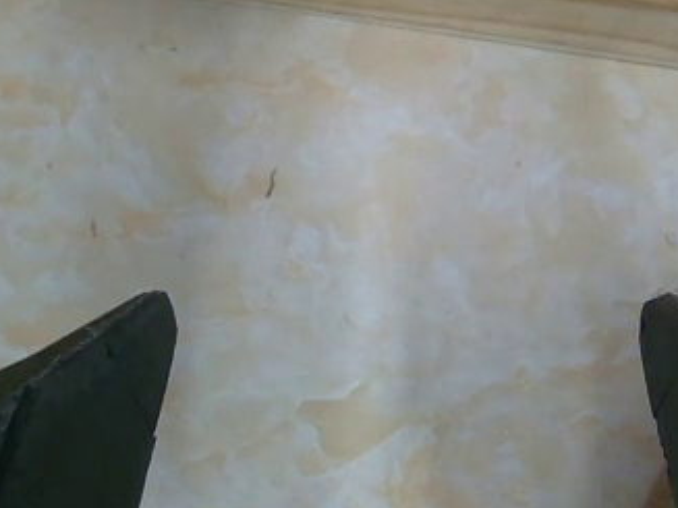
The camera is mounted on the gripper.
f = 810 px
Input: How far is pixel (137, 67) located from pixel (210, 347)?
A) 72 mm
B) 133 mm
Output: B
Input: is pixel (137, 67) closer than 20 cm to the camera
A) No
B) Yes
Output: A
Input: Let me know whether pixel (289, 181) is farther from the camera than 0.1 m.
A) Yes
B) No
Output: A
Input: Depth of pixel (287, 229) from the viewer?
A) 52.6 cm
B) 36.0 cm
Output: B
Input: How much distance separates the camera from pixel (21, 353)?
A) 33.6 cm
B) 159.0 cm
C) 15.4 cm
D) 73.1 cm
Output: A
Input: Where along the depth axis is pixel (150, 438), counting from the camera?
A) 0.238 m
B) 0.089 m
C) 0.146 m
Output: C
